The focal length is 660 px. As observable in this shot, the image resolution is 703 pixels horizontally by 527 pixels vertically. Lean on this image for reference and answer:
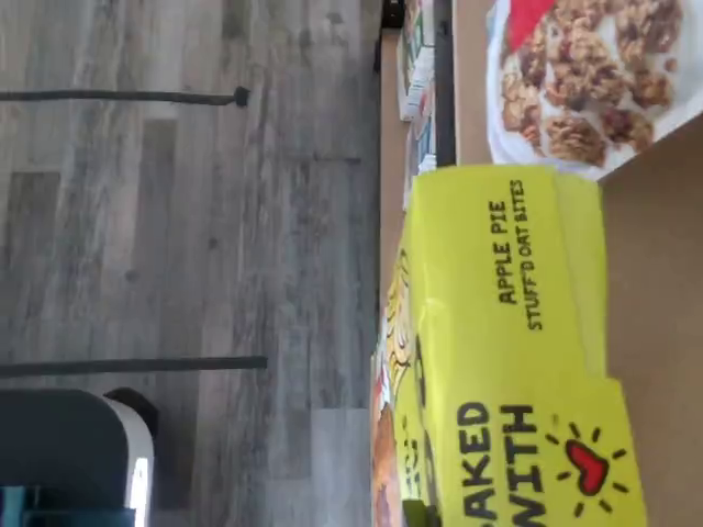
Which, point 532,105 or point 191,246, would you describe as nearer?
point 532,105

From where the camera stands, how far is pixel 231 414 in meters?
0.997

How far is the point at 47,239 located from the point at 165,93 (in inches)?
12.44

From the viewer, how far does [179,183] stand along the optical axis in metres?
1.104

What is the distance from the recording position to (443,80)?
1.295ft

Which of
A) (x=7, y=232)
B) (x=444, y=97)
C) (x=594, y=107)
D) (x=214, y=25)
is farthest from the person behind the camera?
(x=214, y=25)

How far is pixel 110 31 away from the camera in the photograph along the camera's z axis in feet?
3.892

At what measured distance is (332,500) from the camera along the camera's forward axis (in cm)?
96.7

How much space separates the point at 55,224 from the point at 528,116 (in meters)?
0.964

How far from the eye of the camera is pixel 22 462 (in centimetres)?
65.2

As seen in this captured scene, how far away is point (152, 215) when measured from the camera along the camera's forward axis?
108.6 cm

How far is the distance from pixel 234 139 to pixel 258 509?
597 millimetres

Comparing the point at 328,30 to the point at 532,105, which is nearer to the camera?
the point at 532,105

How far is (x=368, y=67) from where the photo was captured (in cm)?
117.9

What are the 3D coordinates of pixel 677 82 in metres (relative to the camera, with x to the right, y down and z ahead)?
(0.108, -0.066, 0.227)

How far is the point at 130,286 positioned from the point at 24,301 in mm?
162

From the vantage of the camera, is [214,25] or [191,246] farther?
[214,25]

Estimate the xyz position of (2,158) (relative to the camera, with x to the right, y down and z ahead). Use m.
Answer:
(-0.596, -0.194, 1.109)

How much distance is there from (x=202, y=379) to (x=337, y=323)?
8.78 inches

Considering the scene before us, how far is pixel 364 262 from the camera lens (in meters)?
1.073

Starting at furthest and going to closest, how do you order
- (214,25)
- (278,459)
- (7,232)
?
(214,25)
(7,232)
(278,459)

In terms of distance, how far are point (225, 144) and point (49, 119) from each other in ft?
0.988

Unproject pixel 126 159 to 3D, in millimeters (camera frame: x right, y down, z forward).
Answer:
(-392, -194, 1114)
